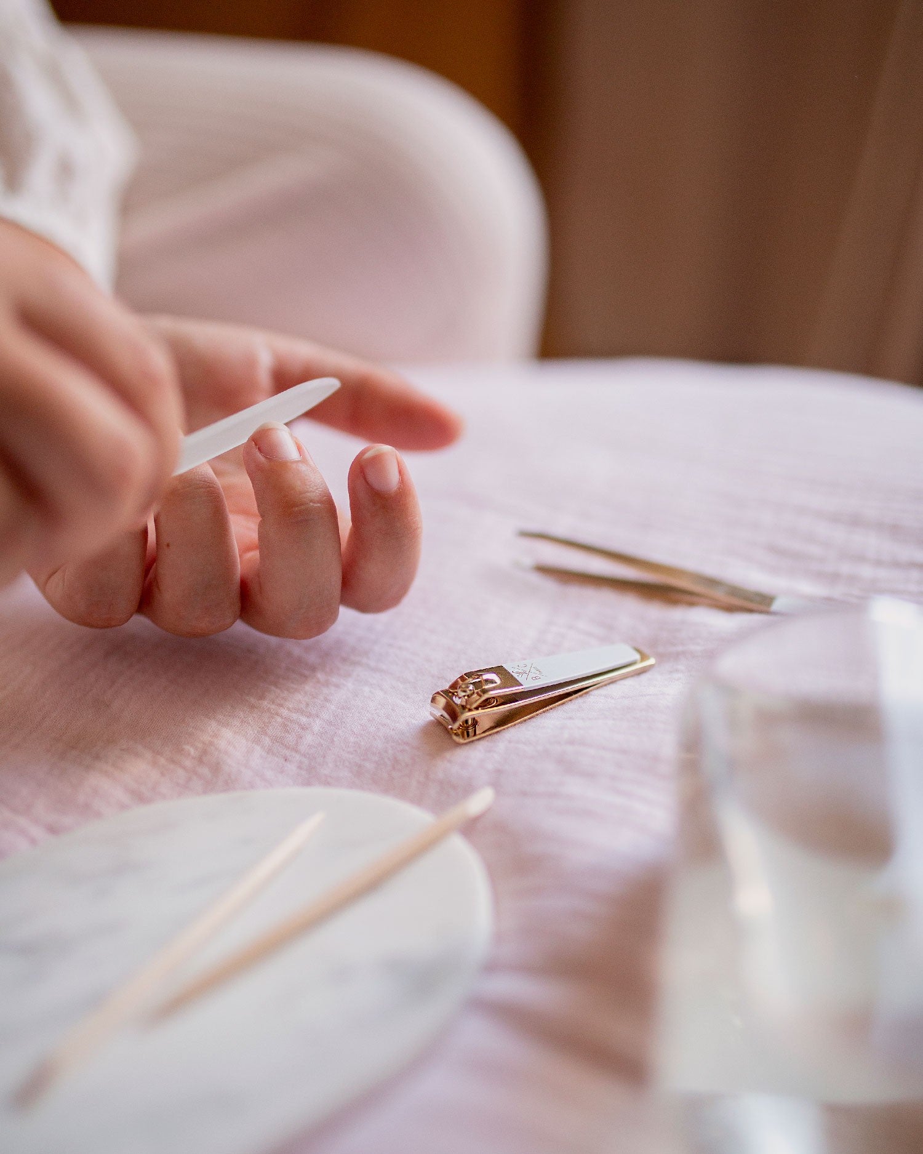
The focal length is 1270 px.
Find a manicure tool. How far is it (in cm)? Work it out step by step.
Pixel: (332, 899)
Edges: (152, 1019), (494, 795)
Apparent span = sqrt((494 - 152)**2 + (1019 - 795)**2) = 409 px
Actual span ~ 7.9 cm
Distance from the camera = focal length * actual span / apparent span = 1270 * 7.9 / 409 = 24.5 cm
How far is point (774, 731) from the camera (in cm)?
24.5
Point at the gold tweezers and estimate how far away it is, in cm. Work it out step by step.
Pixel: (669, 580)
Edges: (519, 535), (815, 607)
Apparent span = sqrt((815 - 519)**2 + (607 - 535)**2) = 305 px
Actual span ~ 8.9 cm
Distance from the camera = focal length * actual span / apparent span = 1270 * 8.9 / 305 = 37.1 cm
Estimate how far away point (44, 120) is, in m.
0.564
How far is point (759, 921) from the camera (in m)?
0.237
